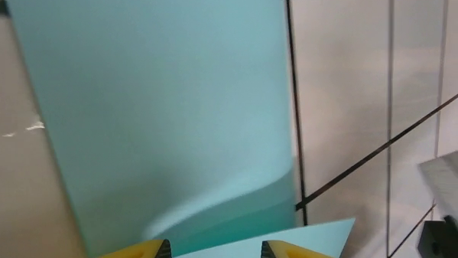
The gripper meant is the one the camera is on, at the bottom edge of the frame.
Prompt: Must the jaws be moved left so they line up with the paper seen at [154, 57]?
Response: yep

Prompt: What is the up/down distance the TCP must travel in the tool frame to align with the paper seen at [154, 57]?
Response: 5.5 centimetres up

Prompt: What advance is still needed to bring the fingertips level with the paper seen at [154, 57]?
Response: around 2.7 centimetres

